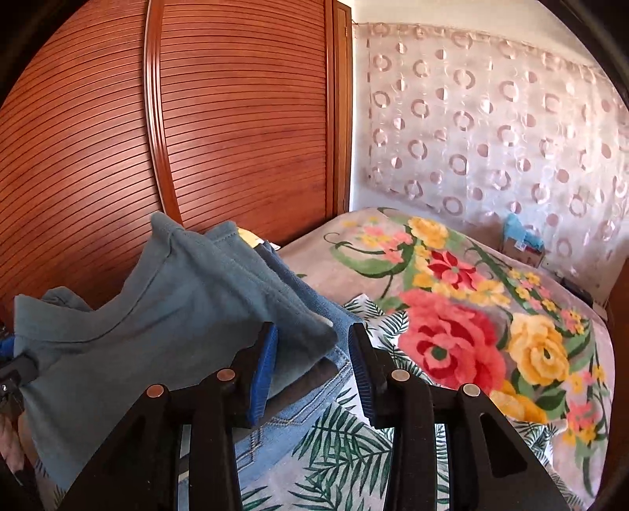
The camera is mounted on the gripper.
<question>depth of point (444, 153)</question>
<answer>133.2 centimeters.</answer>
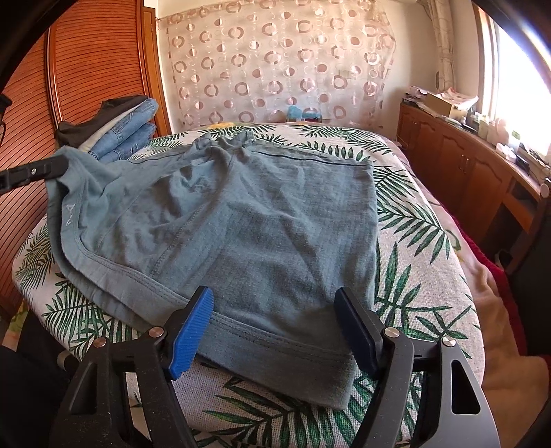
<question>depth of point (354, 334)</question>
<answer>8.4 centimeters.</answer>
